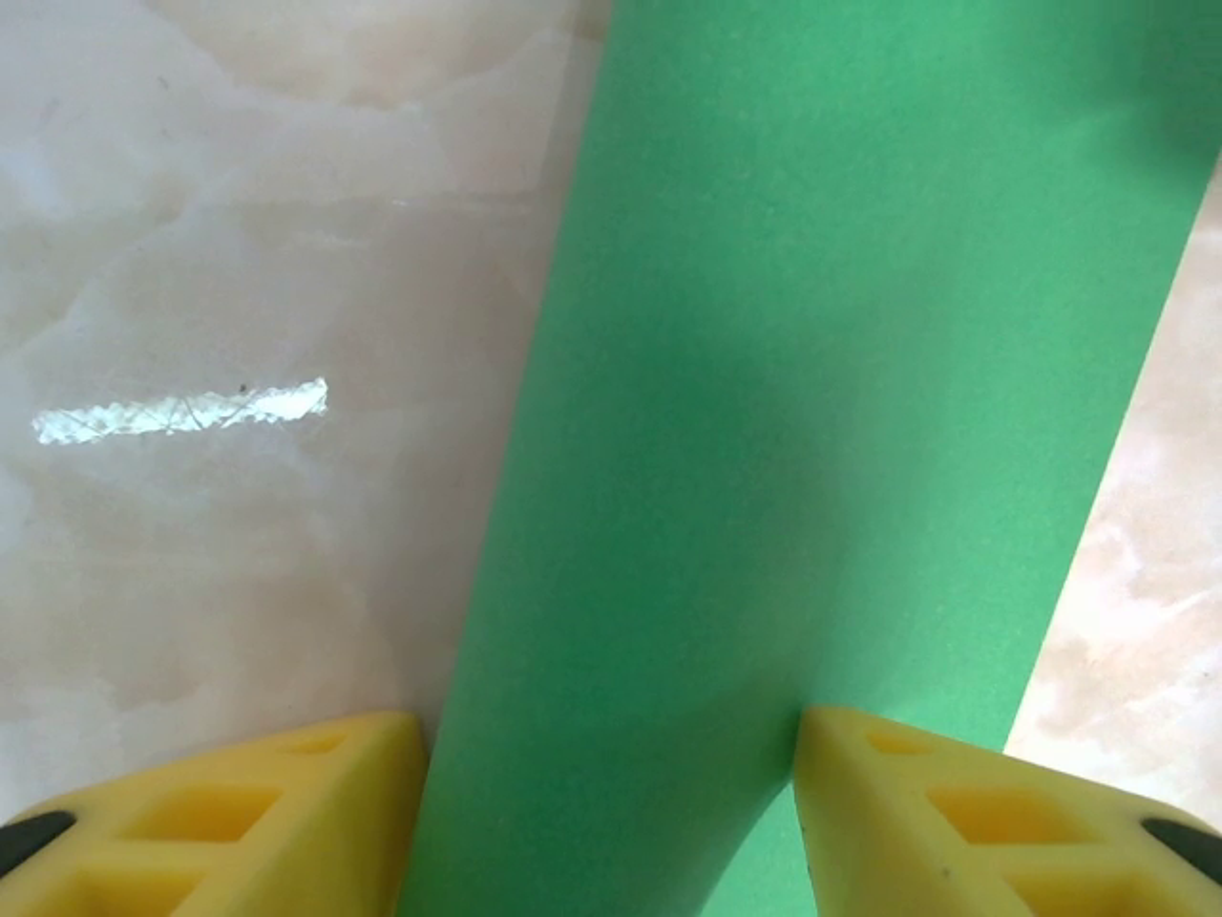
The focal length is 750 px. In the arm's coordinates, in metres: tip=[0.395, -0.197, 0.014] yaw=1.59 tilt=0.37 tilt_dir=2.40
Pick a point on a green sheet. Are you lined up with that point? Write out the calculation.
Green sheet: pixel (871, 239)
Spot straight below the gripper: (605, 739)
Error right in the image ≈ 0.027 m
Error up in the image ≈ 0.059 m
Image right, in the arm's axes = (cos(yaw), sin(yaw)) = (cos(1.59), sin(1.59)) = (-0.019, 1.000)
Image up, in the arm's axes = (-sin(yaw), cos(yaw)) = (-1.000, -0.019)
Move = error right × image right + error up × image up = 0.027 × (-0.019, 1.000) + 0.059 × (-1.000, -0.019) = (-0.060, 0.026) m
Goal = tip + move = (0.395, -0.197) + (-0.060, 0.026) = (0.335, -0.171) m
Distance to move = √((-0.060)² + 0.026²) = 0.065 m
Lined up (within 0.02 m)? 0.065 ≥ 0.02, so no
